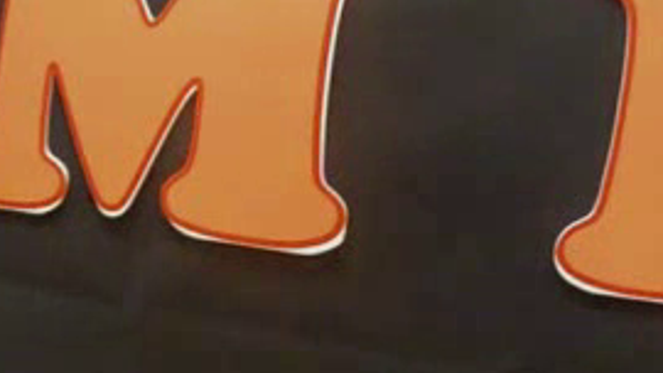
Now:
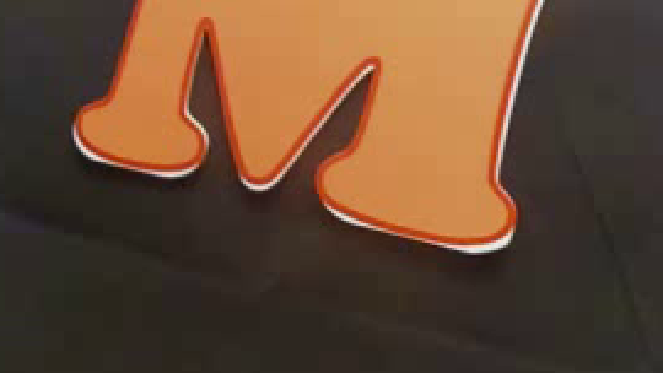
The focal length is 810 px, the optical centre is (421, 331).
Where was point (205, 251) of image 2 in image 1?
[88, 279]
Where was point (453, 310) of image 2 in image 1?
[312, 314]
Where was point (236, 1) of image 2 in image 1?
[76, 42]
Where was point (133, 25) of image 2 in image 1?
out of view
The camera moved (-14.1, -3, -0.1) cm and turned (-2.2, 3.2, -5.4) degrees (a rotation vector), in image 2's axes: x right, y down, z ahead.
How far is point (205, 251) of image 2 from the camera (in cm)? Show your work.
Same point in image 1: (88, 279)
Lens distortion: too large to triangulate
Estimated depth ≈ 61.5 cm
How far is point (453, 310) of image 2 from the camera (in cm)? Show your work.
Same point in image 1: (312, 314)
Lens distortion: small
Without the rotation = (312, 314) rotated by (2.2, -3.2, 5.4) degrees = (269, 270)
Disparity in x = 269 - 453 = -184 px
Pixels from centre = 269 - 421 = -152 px
Depth = (focal length · move right - pixels from centre · move ahead) / disparity = (810 · (-14.1) - (-152) · (-0.1)) / (-184) = (-11421 - 15.2) / (-184) = -11436.2 / (-184) = 62.2 cm
